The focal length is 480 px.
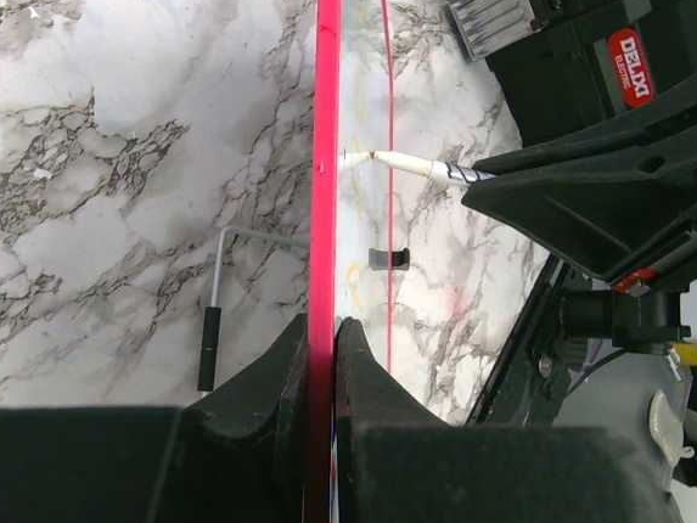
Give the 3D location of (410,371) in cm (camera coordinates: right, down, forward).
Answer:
(5.6, 10.0, 43.3)

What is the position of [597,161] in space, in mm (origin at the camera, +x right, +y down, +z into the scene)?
(108, -43, 207)

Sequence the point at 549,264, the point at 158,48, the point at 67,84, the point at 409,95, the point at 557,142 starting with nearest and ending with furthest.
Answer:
the point at 557,142
the point at 67,84
the point at 158,48
the point at 409,95
the point at 549,264

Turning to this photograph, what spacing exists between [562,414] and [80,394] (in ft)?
1.89

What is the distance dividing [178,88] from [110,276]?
0.418 feet

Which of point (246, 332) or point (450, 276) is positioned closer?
point (246, 332)

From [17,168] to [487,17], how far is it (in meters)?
0.45

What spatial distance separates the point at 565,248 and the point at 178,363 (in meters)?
0.23

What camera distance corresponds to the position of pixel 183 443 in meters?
0.04

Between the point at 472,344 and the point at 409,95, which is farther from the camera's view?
the point at 472,344

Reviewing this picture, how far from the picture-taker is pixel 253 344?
0.33 m

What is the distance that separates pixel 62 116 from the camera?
25.8cm

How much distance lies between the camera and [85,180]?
263 millimetres

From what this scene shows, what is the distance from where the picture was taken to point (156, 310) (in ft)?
0.93

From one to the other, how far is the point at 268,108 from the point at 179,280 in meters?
0.14

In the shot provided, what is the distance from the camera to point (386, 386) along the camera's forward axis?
0.319ft

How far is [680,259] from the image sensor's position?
21.1 cm

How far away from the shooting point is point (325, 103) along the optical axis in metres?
0.13

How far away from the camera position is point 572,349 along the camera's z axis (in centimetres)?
63.5

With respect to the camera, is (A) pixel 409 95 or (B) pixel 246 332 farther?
(A) pixel 409 95

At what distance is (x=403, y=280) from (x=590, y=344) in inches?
16.16

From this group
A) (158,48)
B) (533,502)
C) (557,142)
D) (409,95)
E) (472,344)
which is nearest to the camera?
(533,502)

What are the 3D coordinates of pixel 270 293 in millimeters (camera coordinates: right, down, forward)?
(-55, 23, 339)
